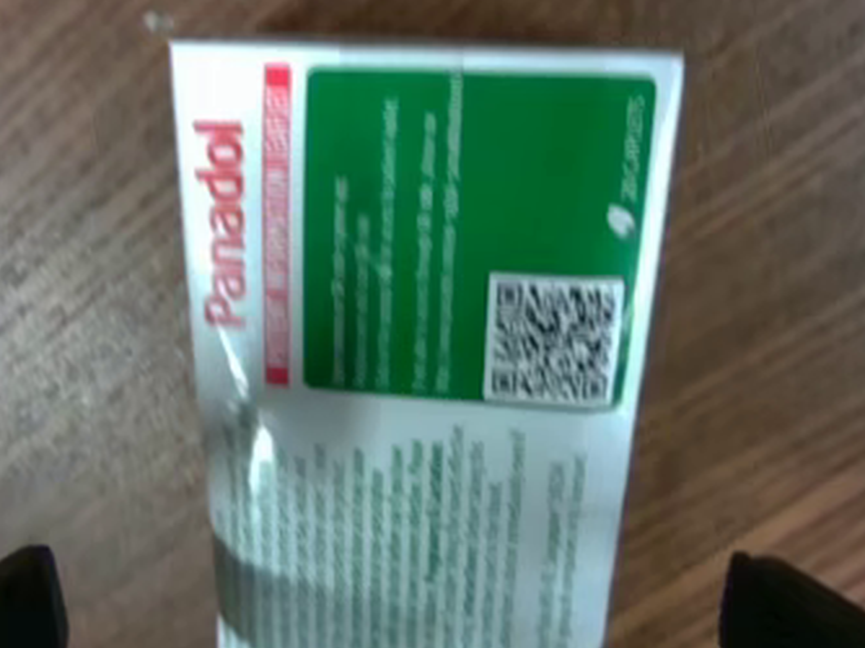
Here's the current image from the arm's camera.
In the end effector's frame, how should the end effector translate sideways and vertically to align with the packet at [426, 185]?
0.1 centimeters right, 4.5 centimeters up
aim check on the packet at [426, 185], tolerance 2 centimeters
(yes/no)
no
